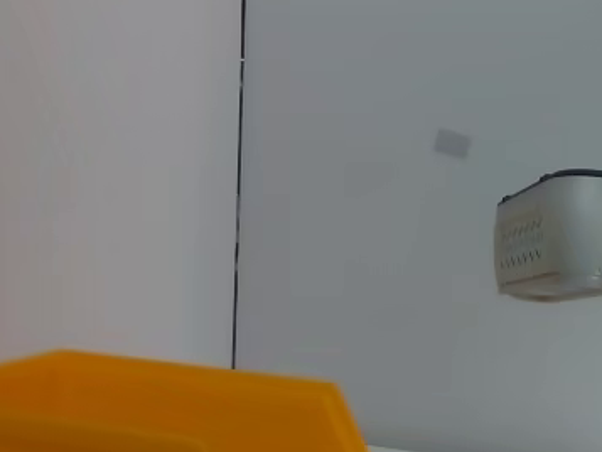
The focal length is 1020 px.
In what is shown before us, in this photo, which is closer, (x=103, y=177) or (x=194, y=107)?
(x=103, y=177)

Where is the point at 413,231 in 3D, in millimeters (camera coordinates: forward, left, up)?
(879, -97, -5)

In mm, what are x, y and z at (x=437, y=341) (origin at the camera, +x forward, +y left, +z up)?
(874, -117, -99)

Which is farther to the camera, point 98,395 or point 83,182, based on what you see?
point 83,182

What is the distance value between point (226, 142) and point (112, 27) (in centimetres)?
19.4

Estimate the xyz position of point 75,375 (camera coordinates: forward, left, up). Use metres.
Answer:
(0.598, 0.130, -0.087)

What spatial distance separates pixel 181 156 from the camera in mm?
844

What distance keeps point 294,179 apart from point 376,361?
178 millimetres

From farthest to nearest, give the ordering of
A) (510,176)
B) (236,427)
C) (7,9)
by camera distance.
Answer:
(510,176)
(7,9)
(236,427)

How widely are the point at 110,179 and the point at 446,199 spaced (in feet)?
0.935

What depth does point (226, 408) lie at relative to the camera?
1.831 feet

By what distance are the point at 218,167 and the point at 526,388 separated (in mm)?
325

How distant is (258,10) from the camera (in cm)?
92.5

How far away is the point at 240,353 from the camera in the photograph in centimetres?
94.4

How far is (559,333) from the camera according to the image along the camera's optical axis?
0.836 meters

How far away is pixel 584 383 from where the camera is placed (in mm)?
830

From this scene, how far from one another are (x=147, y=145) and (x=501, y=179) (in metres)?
0.290

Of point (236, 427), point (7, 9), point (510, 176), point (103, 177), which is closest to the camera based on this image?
point (236, 427)

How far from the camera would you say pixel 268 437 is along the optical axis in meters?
0.547

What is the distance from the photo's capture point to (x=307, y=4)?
2.981 feet

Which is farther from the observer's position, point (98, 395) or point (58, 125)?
point (58, 125)

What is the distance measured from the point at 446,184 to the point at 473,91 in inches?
3.16

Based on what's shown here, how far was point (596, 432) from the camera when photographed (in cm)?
82.7
